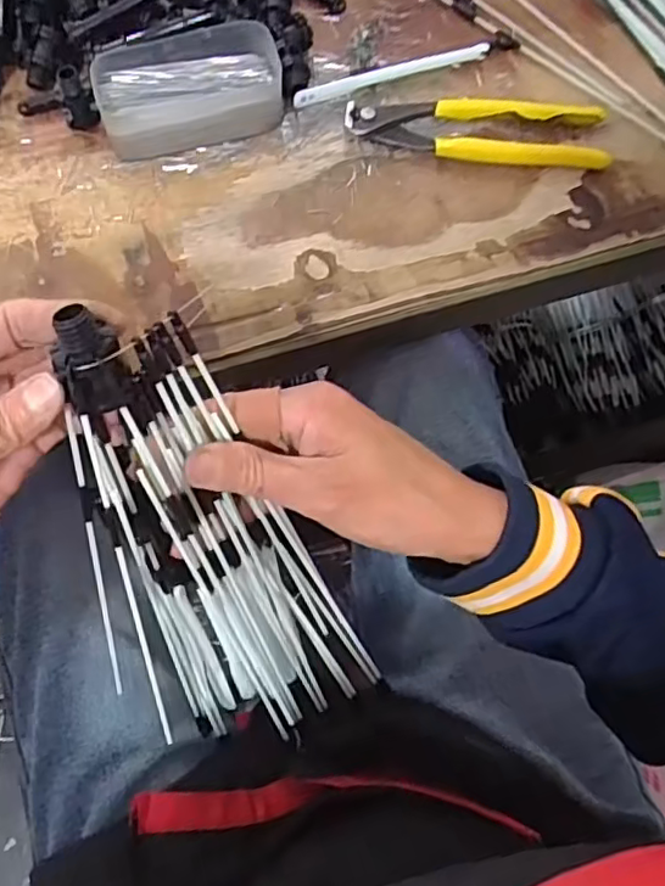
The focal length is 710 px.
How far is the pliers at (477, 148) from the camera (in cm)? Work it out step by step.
Edges: (353, 134), (611, 153)
Actual span parallel to the image plane ≈ 16.7 cm
Span in pixels = sqrt((611 - 353)^2 + (153 - 134)^2) = 259 px
Distance from the camera = focal length * actual span / span in pixels = 710 * 16.7 / 259 = 45.8 cm
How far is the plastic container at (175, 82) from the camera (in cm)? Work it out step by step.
Edges: (98, 109), (281, 68)
Actual span parallel to the image plane ≈ 12.5 cm
Span in pixels = sqrt((281 - 98)^2 + (109 - 68)^2) = 188 px
Distance from the camera = focal length * actual span / span in pixels = 710 * 12.5 / 188 = 47.2 cm
